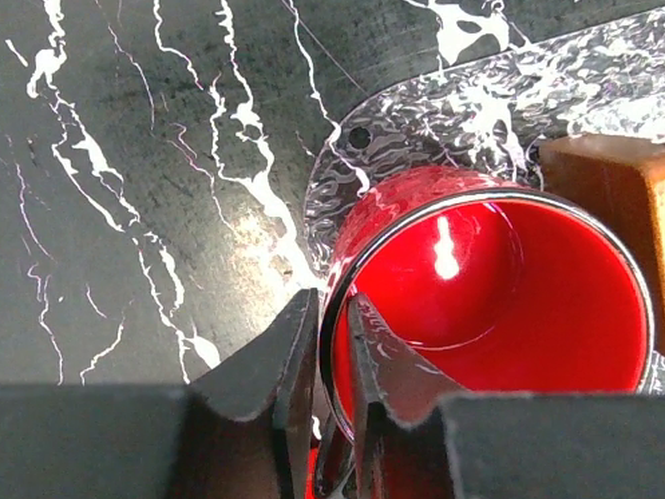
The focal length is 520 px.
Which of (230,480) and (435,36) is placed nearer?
(230,480)

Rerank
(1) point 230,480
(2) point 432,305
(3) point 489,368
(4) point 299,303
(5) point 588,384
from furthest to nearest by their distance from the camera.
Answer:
(2) point 432,305, (3) point 489,368, (5) point 588,384, (4) point 299,303, (1) point 230,480

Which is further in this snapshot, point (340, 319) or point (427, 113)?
point (427, 113)

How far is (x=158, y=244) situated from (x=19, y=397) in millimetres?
197

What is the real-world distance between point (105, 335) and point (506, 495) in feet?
0.77

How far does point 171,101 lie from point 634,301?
0.580ft

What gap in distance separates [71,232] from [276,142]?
96mm

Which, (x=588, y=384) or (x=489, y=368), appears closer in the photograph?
(x=588, y=384)

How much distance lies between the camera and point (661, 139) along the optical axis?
207 millimetres

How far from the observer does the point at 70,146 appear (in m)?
0.21

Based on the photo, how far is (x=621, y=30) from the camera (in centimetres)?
19.7

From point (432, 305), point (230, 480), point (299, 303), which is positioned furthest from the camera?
point (432, 305)

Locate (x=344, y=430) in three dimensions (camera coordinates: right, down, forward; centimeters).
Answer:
(0.3, 4.9, 14.3)

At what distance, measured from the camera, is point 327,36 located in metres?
0.20

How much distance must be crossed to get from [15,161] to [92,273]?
2.20 inches

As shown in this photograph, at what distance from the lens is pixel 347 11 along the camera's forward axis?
0.20m

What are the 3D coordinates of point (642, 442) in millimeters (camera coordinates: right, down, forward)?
(19, 12, 32)

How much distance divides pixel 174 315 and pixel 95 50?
11.4 cm

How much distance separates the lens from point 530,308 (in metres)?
0.19

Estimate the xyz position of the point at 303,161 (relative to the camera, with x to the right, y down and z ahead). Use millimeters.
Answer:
(-12, -36, 213)

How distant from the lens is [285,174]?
8.46 inches

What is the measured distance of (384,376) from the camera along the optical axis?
84mm

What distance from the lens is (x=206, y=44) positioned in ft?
0.66
